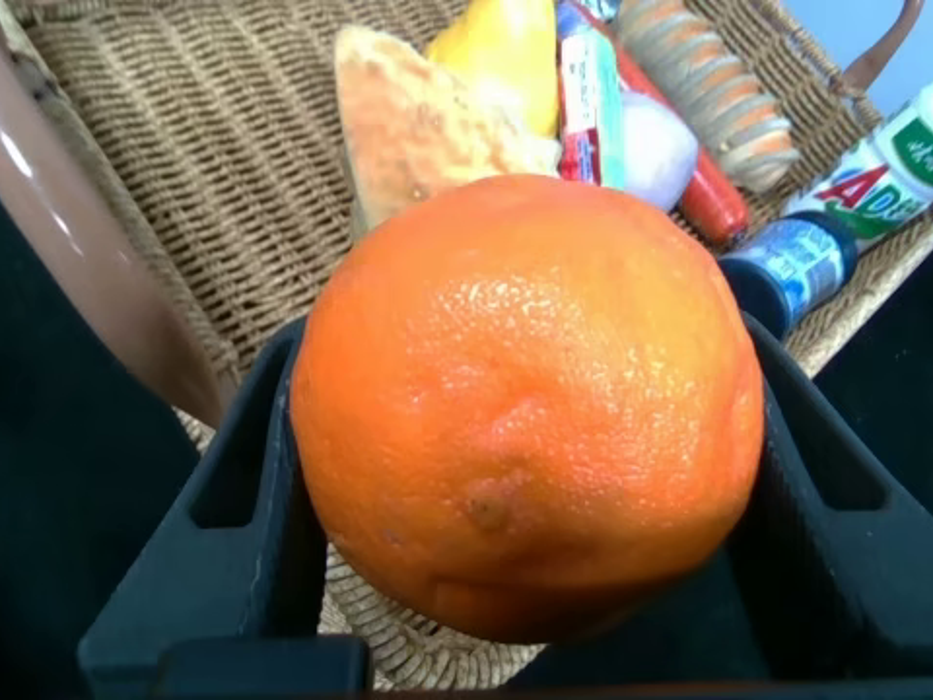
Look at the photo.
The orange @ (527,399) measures 62 mm across.
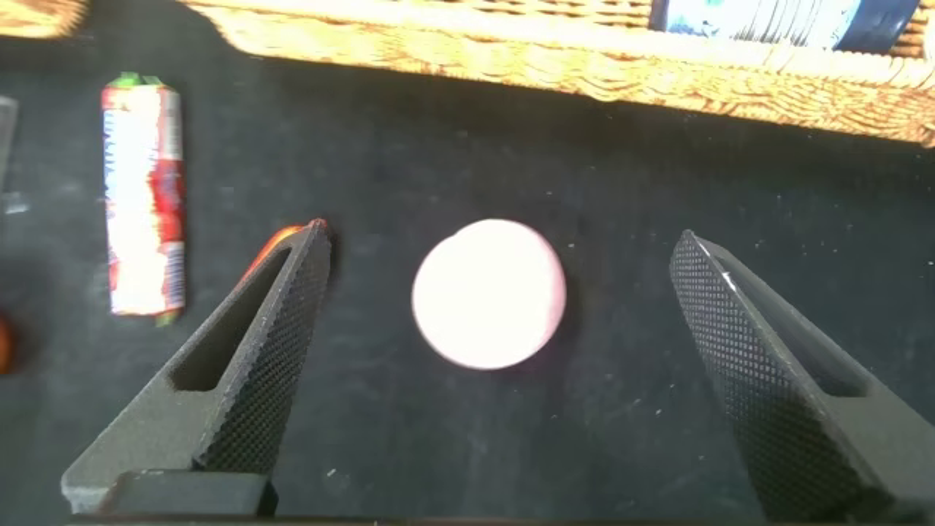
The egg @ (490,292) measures 71 mm across.
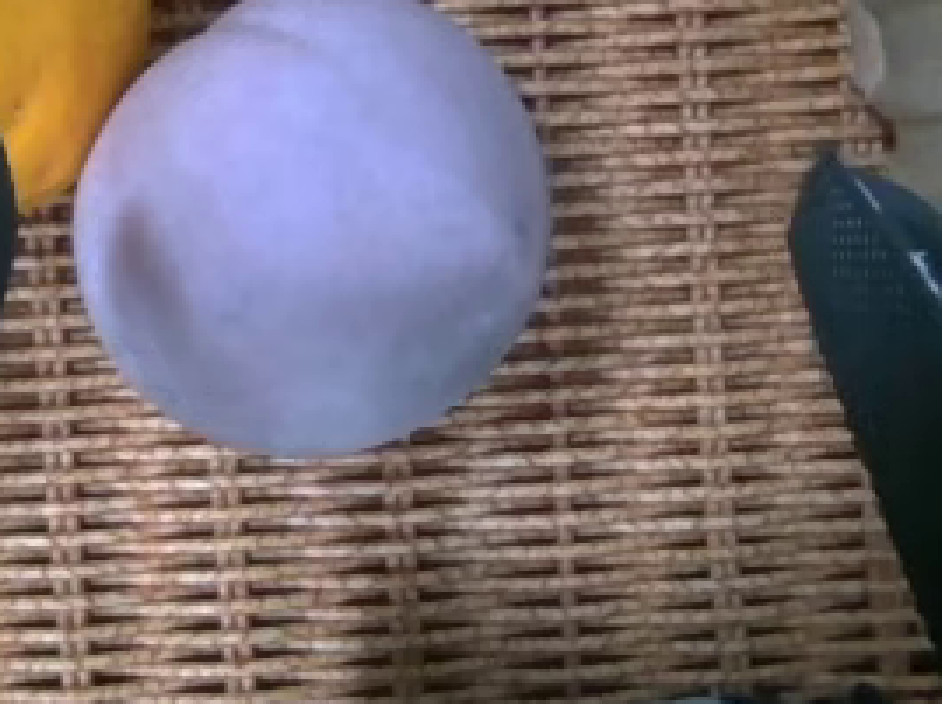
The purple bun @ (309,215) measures 66 mm across.
